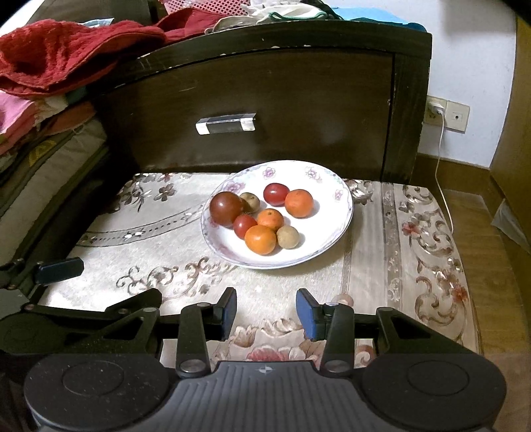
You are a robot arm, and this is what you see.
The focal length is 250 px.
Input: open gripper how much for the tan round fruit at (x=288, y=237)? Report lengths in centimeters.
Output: The tan round fruit at (x=288, y=237): about 2.4 cm.
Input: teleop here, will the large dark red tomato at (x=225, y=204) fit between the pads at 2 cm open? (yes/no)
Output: No
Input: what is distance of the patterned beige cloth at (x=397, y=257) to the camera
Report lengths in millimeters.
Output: The camera is 244 mm from the patterned beige cloth at (x=397, y=257).
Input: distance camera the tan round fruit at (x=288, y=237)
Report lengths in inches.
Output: It's about 10.2 in away.
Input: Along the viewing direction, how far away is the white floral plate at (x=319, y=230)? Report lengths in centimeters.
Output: About 27.7 cm.
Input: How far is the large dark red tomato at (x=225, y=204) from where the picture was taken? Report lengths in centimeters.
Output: I'd say 27.7 cm.
